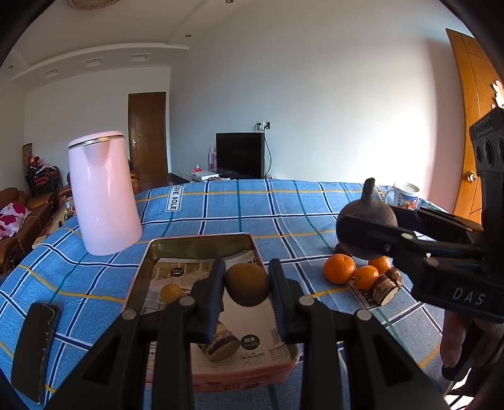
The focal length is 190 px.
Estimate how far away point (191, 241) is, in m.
0.27
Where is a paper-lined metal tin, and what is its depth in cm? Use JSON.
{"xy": [198, 246], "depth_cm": 27.7}
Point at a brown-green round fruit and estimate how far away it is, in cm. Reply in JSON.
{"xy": [247, 284], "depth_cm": 10.0}
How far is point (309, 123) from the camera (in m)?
1.37
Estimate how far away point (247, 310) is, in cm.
20.1
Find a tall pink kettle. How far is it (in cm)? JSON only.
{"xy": [102, 195], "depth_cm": 25.8}
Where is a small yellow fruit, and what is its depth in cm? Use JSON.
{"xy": [171, 293], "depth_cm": 19.6}
